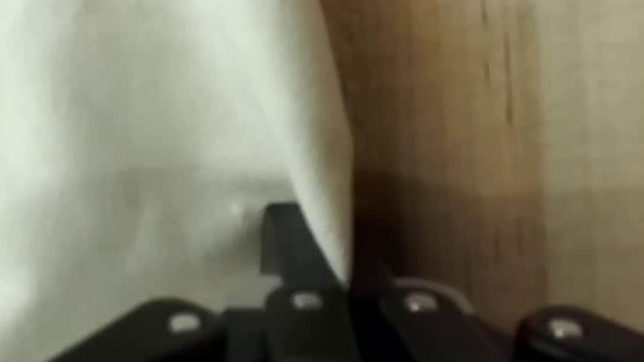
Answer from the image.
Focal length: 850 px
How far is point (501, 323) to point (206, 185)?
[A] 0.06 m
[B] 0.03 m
A
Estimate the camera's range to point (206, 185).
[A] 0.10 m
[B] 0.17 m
B
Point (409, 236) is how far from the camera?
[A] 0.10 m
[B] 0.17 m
B
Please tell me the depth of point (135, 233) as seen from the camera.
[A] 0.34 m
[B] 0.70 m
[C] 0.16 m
C
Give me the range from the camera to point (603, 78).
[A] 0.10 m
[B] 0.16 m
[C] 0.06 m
B
